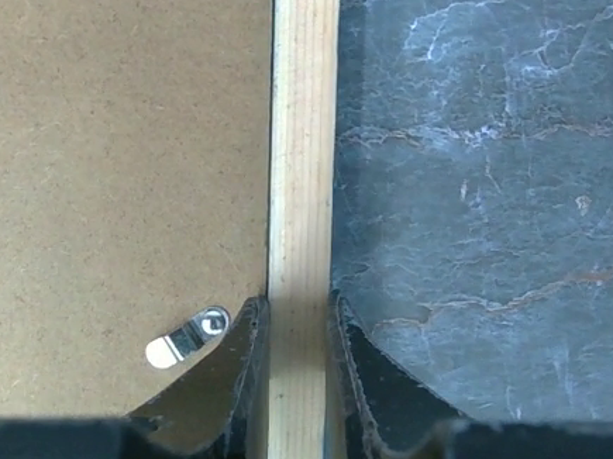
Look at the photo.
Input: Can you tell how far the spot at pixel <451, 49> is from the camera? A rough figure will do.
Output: 16 cm.
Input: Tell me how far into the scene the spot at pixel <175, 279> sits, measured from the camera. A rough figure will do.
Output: 16 cm.
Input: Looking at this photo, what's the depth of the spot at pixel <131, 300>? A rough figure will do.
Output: 16 cm.
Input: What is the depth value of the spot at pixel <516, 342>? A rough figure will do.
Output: 17 cm.
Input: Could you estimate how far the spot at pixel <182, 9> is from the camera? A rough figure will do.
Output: 15 cm.
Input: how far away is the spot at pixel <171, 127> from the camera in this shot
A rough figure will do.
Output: 16 cm.
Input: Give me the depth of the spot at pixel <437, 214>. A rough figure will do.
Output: 16 cm.
